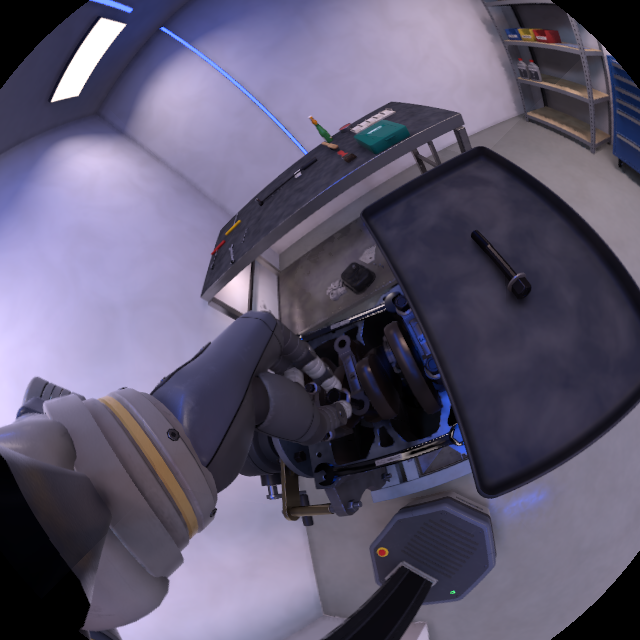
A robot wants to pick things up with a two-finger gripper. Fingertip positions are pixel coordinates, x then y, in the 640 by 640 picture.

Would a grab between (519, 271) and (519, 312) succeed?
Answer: No

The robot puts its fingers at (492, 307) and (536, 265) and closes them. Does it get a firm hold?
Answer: Yes

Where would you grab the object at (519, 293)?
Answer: [[507, 273], [532, 309]]

